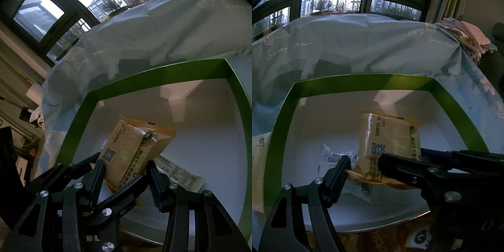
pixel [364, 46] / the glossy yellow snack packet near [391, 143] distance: 12.5 inches.
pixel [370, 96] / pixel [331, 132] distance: 3.7 inches.
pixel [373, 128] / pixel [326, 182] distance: 2.6 inches.
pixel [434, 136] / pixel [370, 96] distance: 5.4 inches.
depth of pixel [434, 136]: 7.7 inches.
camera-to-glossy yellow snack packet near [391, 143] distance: 4.3 inches.
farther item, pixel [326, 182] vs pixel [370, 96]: Pixel [370, 96].
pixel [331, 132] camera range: 7.0 inches.
